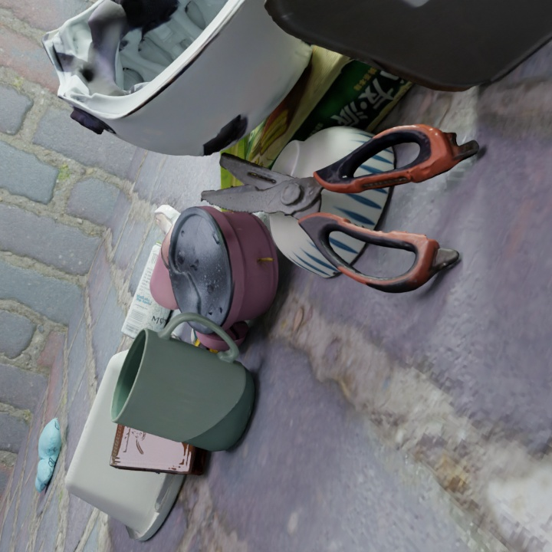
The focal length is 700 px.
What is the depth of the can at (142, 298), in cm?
102.8
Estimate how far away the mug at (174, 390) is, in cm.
60.7
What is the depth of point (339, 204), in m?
0.51
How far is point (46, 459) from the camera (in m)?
1.59
